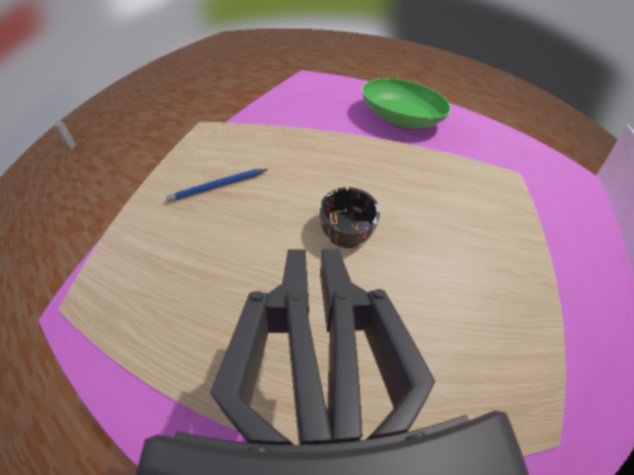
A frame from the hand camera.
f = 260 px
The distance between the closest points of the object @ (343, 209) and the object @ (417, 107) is 16 cm.
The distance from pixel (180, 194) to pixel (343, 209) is 19 cm.
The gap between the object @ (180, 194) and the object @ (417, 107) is 18 cm.
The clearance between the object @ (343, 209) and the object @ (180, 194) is 9 cm.
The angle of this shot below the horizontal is 55°.
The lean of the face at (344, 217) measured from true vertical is 90°.
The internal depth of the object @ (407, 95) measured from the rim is 3 cm.
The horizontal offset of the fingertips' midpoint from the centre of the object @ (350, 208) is 9 cm.
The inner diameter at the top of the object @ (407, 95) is 15 cm.
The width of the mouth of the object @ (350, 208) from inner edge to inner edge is 5 cm.
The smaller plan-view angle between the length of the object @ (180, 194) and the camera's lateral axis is 21°.
